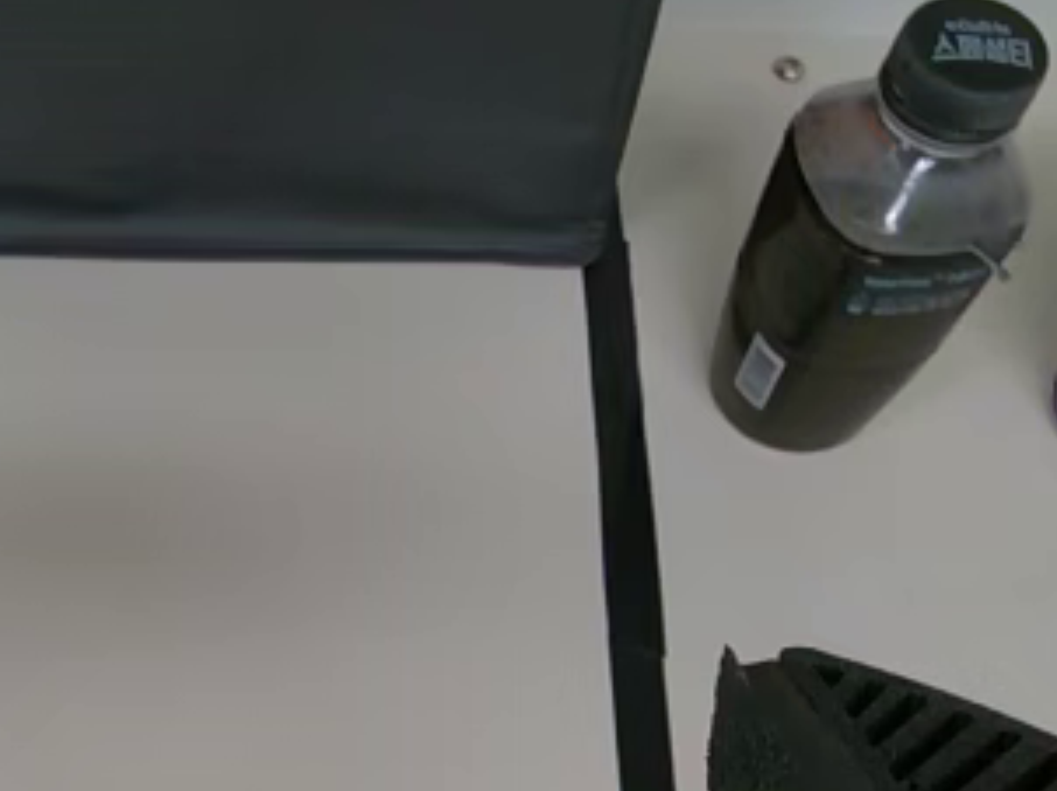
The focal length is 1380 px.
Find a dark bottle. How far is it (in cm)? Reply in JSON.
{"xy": [890, 211], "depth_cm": 39.6}
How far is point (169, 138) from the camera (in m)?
0.49
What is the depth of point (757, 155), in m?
0.57
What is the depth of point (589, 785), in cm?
45.4
